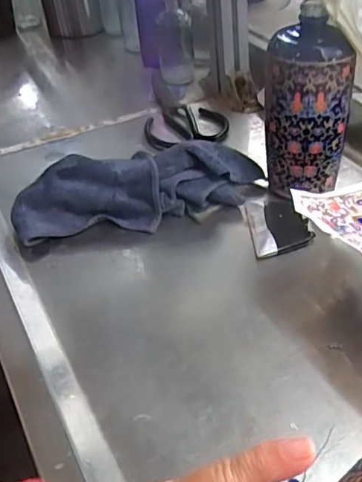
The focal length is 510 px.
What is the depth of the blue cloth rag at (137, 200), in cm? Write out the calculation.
Edges: (11, 206), (265, 178)
Physical size ≈ 26.0 cm
Size in the image = √((265 - 11)² + (206 - 178)²) = 256 px
Depth = focal length · physical size / size in the image = 510 · 26.0 / 256 = 51.8 cm
